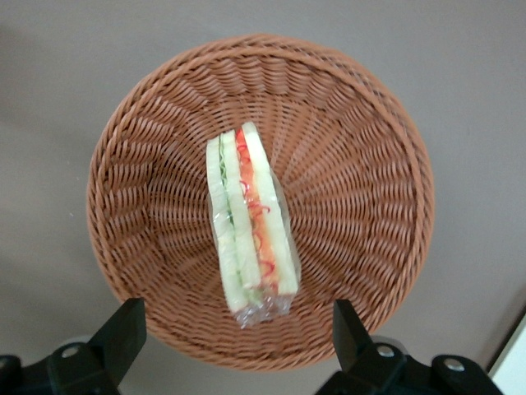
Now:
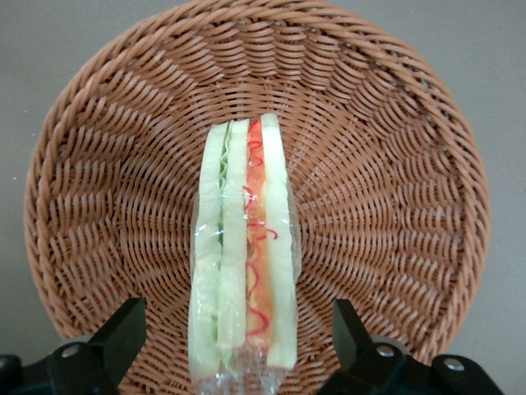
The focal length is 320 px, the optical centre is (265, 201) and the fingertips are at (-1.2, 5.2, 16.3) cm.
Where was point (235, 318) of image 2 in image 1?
[251, 267]
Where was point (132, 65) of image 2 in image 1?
[141, 112]
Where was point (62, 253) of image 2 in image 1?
[122, 260]
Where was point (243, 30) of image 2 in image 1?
[214, 68]
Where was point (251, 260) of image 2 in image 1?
[255, 230]
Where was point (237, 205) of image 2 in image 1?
[237, 195]
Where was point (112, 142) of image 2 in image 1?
[137, 171]
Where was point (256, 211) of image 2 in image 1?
[252, 196]
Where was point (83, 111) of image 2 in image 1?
[114, 154]
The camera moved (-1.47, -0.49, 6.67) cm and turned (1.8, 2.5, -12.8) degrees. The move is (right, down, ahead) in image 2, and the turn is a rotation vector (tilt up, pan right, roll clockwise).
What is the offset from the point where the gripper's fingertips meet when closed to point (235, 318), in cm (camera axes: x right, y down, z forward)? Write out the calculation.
Same point in image 1: (251, 267)
Lens distortion: small
Without the rotation = (251, 267) rotated by (-1.8, -2.5, 12.8) degrees = (221, 271)
Shift in y = 271 − 318 = -47 px
Pixels from centre = 271 − 201 = 70 px
Depth = (focal length × move down − pixels from centre × move ahead) / shift = (320 × (-0.49) − 70 × 6.67) / (-47) = (-156.8 − 466.9) / (-47) = -623.7 / (-47) = 13.3 cm
Right of the camera = (x − centre x) × depth / focal length = (235 − 265) × 13.3 / 320 = -1.2 cm
Down from the camera = (y − centre y) × depth / focal length = (318 − 201) × 13.3 / 320 = 4.9 cm
Offset = (right, down, depth) − fingertips = (-1.2, 4.9, 13.3) − (-1.2, 5.2, 16.3) = (0.0, -0.3, -3.0) cm
Would closing now pinch that exact spot? maybe
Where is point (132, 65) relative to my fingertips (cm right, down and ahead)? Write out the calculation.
Same point in image 1: (141, 112)
Lens distortion: small
Without the rotation = (141, 112) rotated by (-1.8, -2.5, 12.8) degrees = (148, 94)
Shift in y = 94 − 65 = 29 px
Pixels from centre = 94 − 201 = -107 px
Depth = (focal length × move down − pixels from centre × move ahead) / shift = (320 × (-0.49) − (-107) × 6.67) / 29 = (-156.8 − (-713.69)) / 29 = 556.89 / 29 = 19.2 cm
Right of the camera = (x − centre x) × depth / focal length = (132 − 265) × 19.2 / 320 = -8.0 cm
Down from the camera = (y − centre y) × depth / focal length = (65 − 201) × 19.2 / 320 = -8.2 cm
Offset = (right, down, depth) − fingertips = (-8.0, -8.2, 19.2) − (-1.2, 5.2, 16.3) = (-6.8, -13.4, 2.9) cm
Would closing now pinch that exact spot? no
